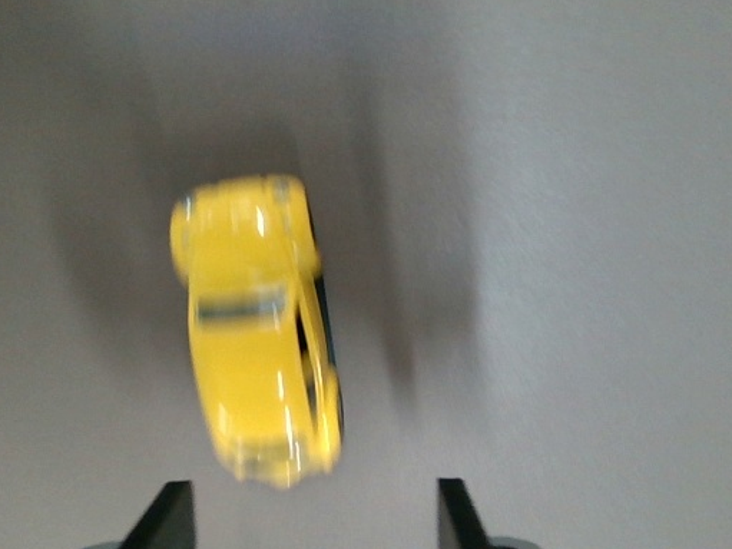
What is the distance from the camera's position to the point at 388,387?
0.662 feet

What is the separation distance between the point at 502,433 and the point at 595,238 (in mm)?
77

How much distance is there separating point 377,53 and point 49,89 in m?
0.11

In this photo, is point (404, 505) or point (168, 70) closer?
point (168, 70)

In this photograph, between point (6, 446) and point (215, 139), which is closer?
point (215, 139)

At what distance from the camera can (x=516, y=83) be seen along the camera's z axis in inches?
7.08

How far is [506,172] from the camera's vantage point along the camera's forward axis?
0.608 ft

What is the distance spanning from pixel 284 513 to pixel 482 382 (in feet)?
0.31

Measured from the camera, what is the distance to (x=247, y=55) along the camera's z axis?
181 mm

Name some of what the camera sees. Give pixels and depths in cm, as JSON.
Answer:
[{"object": "car", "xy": [259, 331], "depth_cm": 15.3}]

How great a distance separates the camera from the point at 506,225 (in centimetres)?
18.9

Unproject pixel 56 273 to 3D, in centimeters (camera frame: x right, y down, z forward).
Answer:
(-11.3, 0.0, 19.8)

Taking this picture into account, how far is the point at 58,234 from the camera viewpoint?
0.20m

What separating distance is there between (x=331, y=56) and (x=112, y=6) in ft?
0.24

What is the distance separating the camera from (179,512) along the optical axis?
0.454 ft

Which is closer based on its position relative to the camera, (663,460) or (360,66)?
(360,66)

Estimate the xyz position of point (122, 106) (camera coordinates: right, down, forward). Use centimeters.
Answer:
(-8.2, -5.6, 18.6)

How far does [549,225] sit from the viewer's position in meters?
0.19
